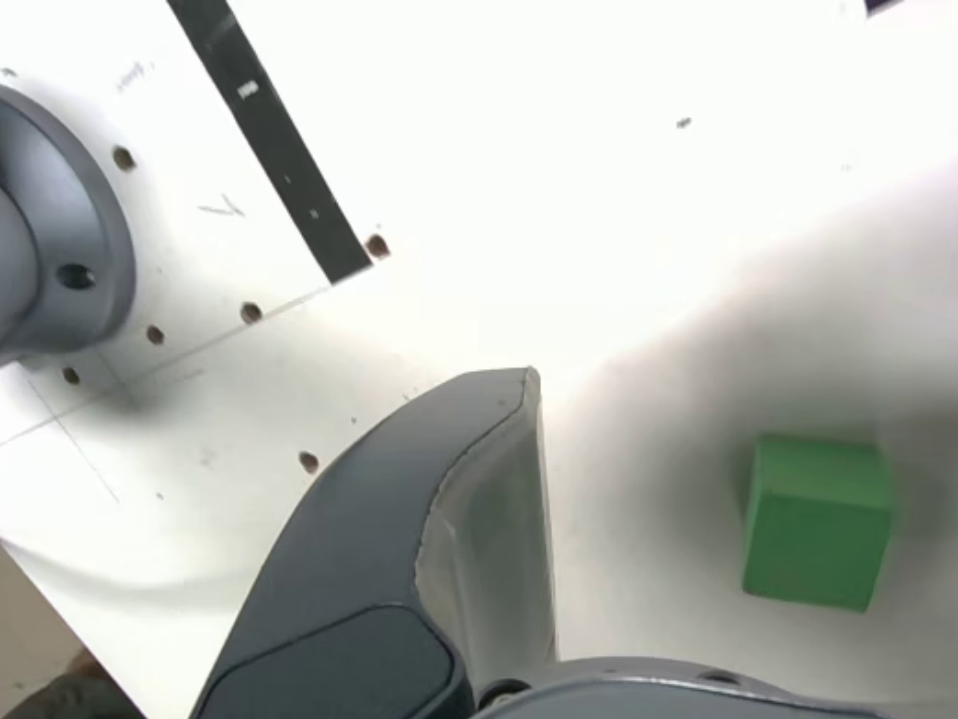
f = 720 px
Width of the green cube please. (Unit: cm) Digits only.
4.0
